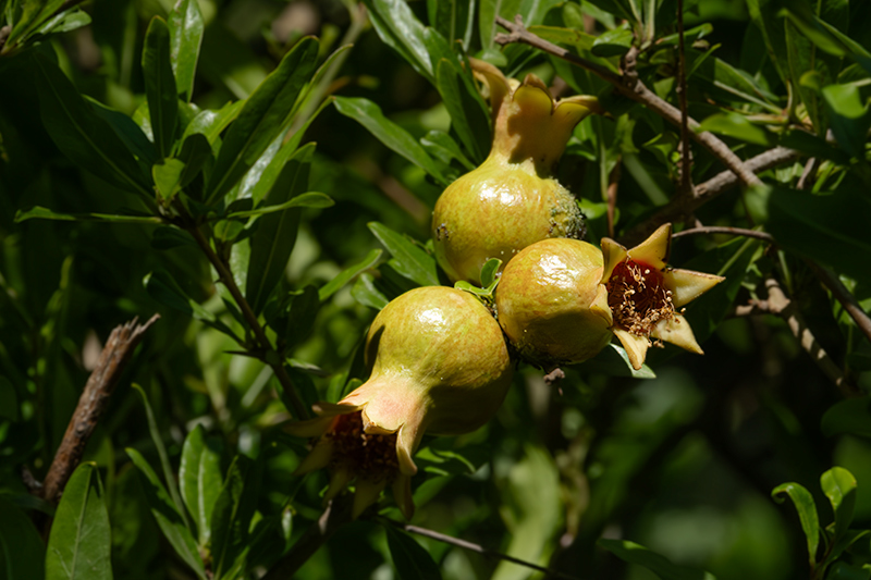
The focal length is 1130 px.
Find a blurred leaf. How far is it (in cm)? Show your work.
Pixel: (275, 231)
Edge pixels: (254, 311), (306, 146)
Size in the image = sqrt((306 - 254)**2 + (311 - 146)**2) = 173 px
True size ~ 5.7 cm
Distance from the camera = focal length * true size / size in the image = 1130 * 5.7 / 173 = 37.2 cm
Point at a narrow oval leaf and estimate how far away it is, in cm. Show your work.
Pixel: (262, 118)
Edge pixels: (207, 199), (315, 39)
Size in the image = sqrt((315 - 207)**2 + (199 - 39)**2) = 193 px
True size ~ 5.9 cm
Distance from the camera = focal length * true size / size in the image = 1130 * 5.9 / 193 = 34.5 cm
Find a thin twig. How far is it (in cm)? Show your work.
Pixel: (629, 91)
Edge pixels: (497, 17), (760, 181)
Size in the image = sqrt((760 - 497)**2 + (181 - 17)**2) = 310 px
True size ~ 9.6 cm
Distance from the camera = focal length * true size / size in the image = 1130 * 9.6 / 310 = 35.0 cm
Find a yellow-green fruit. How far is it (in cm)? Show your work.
Pixel: (511, 181)
Edge pixels: (467, 281), (548, 91)
Size in the image = sqrt((548 - 467)**2 + (281 - 91)**2) = 207 px
True size ~ 6.2 cm
Distance from the camera = focal length * true size / size in the image = 1130 * 6.2 / 207 = 33.8 cm
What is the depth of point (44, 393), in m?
0.41
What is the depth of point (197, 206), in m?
0.34
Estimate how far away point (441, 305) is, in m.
0.32
